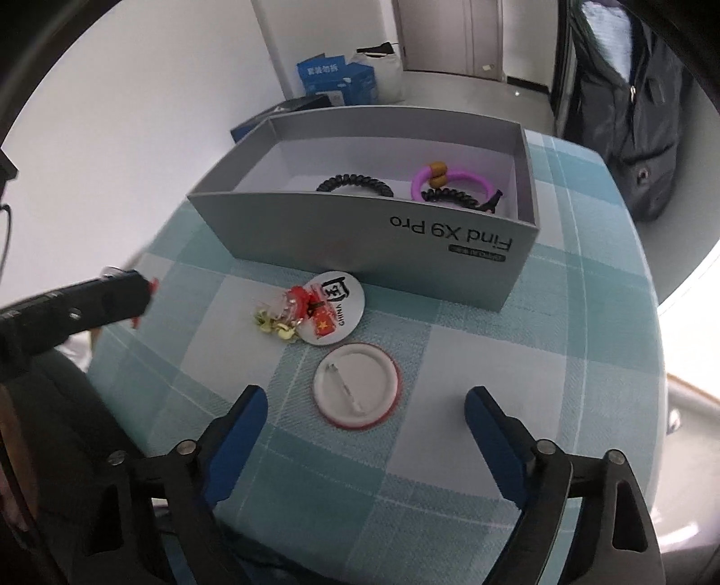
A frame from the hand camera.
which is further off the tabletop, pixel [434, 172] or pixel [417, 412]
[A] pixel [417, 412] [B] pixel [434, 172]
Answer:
[B]
